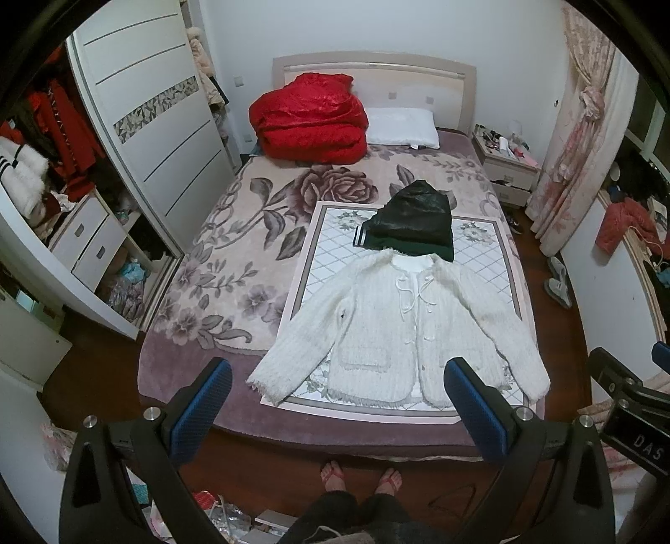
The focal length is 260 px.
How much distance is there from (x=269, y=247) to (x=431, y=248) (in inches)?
23.76

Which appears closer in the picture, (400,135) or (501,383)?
(501,383)

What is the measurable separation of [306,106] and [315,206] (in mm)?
550

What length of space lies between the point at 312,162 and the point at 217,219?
57.9cm

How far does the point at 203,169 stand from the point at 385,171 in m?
1.31

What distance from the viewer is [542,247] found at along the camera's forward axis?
1.34 metres

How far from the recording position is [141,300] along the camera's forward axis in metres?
1.28

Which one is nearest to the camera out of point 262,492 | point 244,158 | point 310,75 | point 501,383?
point 501,383

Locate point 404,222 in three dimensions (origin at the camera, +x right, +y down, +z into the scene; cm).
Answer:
(22.4, -21.1, 84.2)

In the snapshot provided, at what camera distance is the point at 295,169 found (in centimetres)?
125.1

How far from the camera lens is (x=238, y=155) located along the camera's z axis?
2.00m

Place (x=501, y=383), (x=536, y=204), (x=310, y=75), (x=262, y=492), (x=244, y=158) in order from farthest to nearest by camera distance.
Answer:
(x=244, y=158), (x=536, y=204), (x=310, y=75), (x=262, y=492), (x=501, y=383)

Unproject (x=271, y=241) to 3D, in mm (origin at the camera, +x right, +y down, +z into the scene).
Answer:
(-266, -169, 980)

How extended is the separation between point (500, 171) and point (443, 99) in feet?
2.01

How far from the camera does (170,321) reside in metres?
0.80

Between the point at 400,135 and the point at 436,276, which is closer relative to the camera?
the point at 436,276

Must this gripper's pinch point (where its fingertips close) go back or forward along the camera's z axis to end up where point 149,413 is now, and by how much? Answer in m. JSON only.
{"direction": "back", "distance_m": 0.064}

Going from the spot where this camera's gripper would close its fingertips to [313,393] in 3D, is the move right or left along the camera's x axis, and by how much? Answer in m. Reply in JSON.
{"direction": "left", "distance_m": 0.069}

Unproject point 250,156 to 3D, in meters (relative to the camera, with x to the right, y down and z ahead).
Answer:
(-0.545, -0.785, 1.379)

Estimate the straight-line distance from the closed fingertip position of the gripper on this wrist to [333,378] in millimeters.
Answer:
583

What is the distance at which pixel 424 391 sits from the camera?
618 millimetres

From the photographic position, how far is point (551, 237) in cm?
123.8

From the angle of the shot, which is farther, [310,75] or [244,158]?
[244,158]

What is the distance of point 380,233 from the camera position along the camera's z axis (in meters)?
0.87

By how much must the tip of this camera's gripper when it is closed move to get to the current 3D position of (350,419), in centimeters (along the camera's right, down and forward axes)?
(3.1, 31.6, 47.0)

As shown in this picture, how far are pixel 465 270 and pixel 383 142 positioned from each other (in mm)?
923

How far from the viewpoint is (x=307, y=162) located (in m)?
1.27
